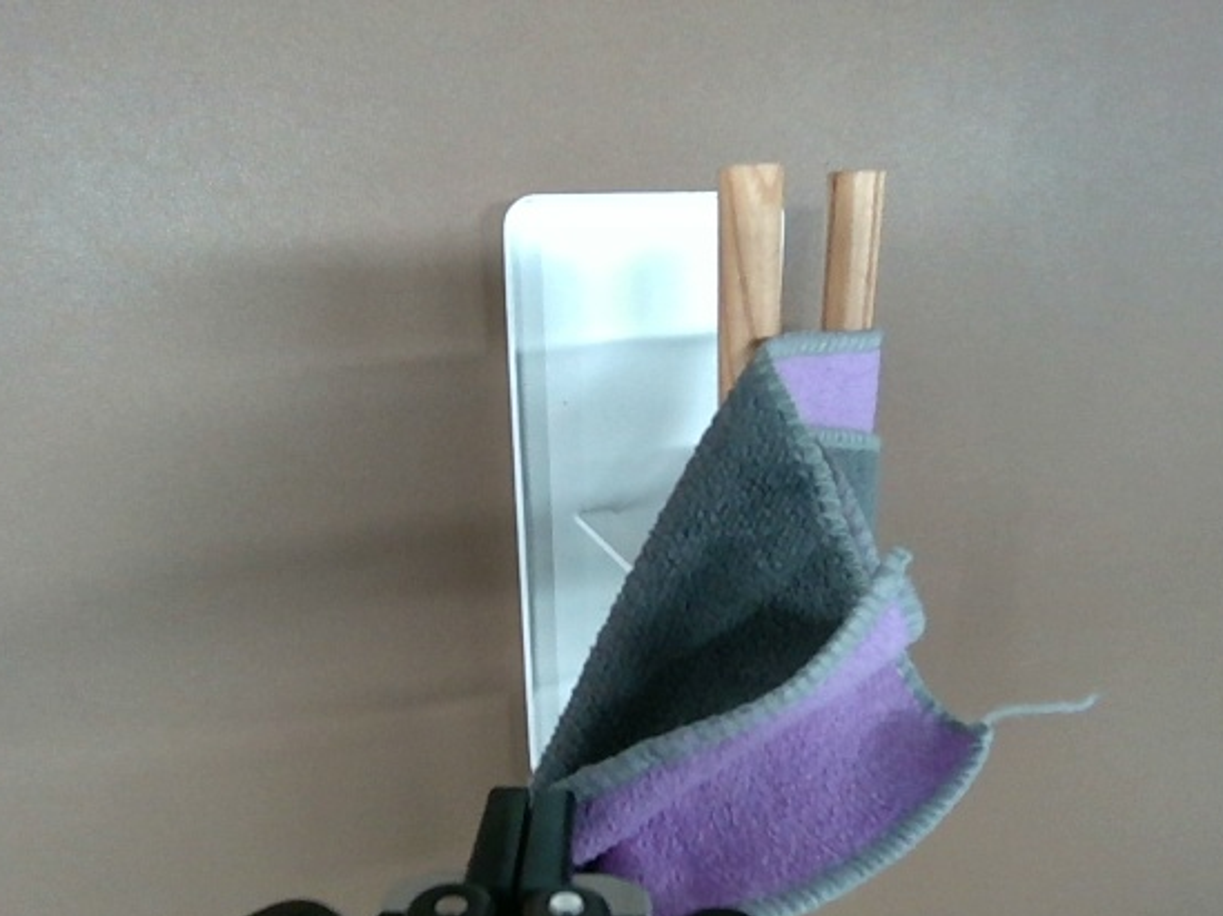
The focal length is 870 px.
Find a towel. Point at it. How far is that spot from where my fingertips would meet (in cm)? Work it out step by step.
Where the fingertips would meet: at (529, 871), depth ≈ 16.4 cm
Towel: at (751, 747), depth ≈ 16.1 cm
Forward = object depth − fingertip depth = 16.1 − 16.4 = -0.3 cm
Right of the fingertips ≈ 4.2 cm
Down from the fingertips ≈ -2.4 cm
Distance = √(forward² + right² + down²) = √((-0.3)² + 4.2² + (-2.4)²) = 4.8 cm
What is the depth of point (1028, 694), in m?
0.442
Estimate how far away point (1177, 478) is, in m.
0.424
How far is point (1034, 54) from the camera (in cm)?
33.6
